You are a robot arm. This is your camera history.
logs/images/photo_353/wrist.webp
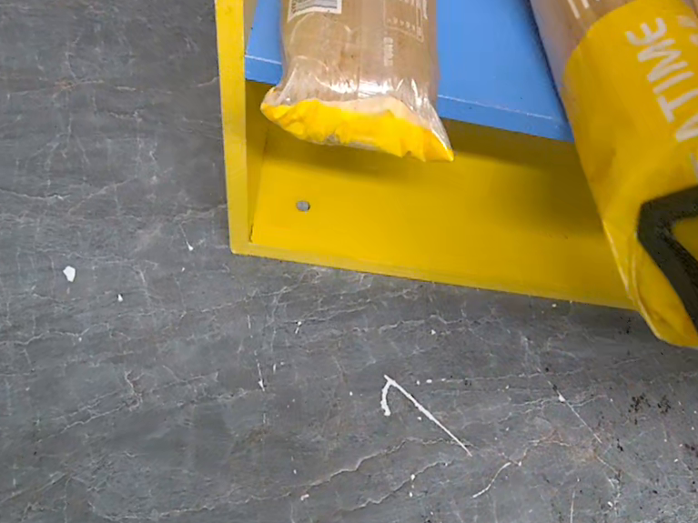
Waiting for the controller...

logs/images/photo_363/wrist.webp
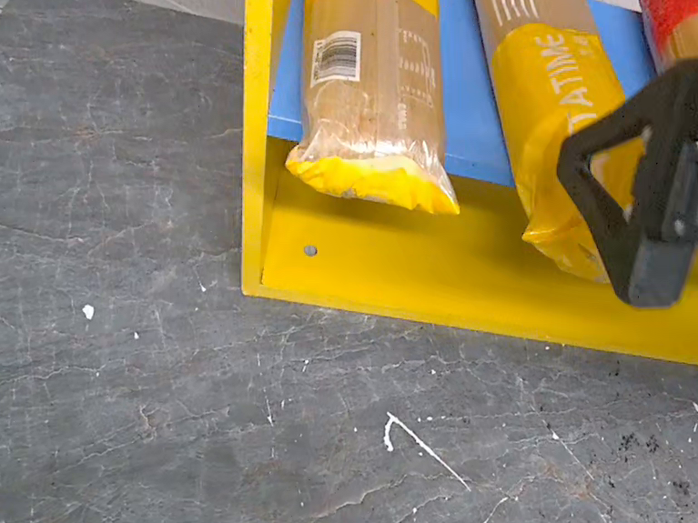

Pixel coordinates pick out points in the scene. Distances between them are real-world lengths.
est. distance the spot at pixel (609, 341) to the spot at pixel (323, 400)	223 mm.
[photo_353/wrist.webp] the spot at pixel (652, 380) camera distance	397 mm.
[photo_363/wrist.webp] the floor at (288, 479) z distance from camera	355 mm.
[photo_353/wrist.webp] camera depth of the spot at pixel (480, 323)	407 mm.
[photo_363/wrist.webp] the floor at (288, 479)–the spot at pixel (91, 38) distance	410 mm.
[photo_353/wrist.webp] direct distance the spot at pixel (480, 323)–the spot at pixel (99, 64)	336 mm.
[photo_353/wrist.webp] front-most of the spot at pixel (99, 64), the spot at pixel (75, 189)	The spot at pixel (75, 189).
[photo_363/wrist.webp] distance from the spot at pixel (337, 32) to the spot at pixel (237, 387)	202 mm.
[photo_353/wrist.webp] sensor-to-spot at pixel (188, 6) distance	550 mm.
